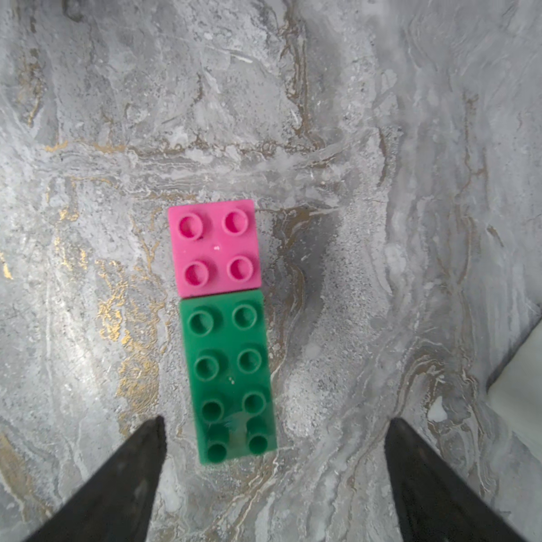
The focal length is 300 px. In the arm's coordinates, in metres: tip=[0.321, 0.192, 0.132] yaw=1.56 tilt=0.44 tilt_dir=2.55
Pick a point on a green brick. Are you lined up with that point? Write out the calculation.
Green brick: at (230, 374)
Spot straight below the gripper: (262, 396)
Gap right in the picture ~ -0.013 m
Gap up in the picture ~ 0.009 m
Picture right, in the arm's axes = (cos(yaw), sin(yaw)) = (cos(1.56), sin(1.56)) = (0.011, 1.000)
Picture up, in the arm's axes = (-sin(yaw), cos(yaw)) = (-1.000, 0.011)
Move = gap right * picture right + gap up * picture up = -0.013 * (0.011, 1.000) + 0.009 * (-1.000, 0.011) = (-0.009, -0.013) m
New position = tip + move = (0.321, 0.192) + (-0.009, -0.013) = (0.312, 0.179) m
Distance to move = sqrt((-0.009)**2 + (-0.013)**2) = 0.016 m
Lined up (within 0.02 m)? 0.016 < 0.02, so yes
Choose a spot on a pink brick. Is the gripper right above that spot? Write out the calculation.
Pink brick: at (215, 247)
Spot straight below the gripper: (262, 396)
Gap right in the picture ~ -0.018 m
Gap up in the picture ~ 0.055 m
Picture right, in the arm's axes = (cos(yaw), sin(yaw)) = (cos(1.56), sin(1.56)) = (0.011, 1.000)
Picture up, in the arm's axes = (-sin(yaw), cos(yaw)) = (-1.000, 0.011)
Move = gap right * picture right + gap up * picture up = -0.018 * (0.011, 1.000) + 0.055 * (-1.000, 0.011) = (-0.055, -0.017) m
New position = tip + move = (0.321, 0.192) + (-0.055, -0.017) = (0.266, 0.175) m
Distance to move = sqrt((-0.055)**2 + (-0.017)**2) = 0.058 m
Lined up (within 0.02 m)? 0.058 >= 0.02, so no
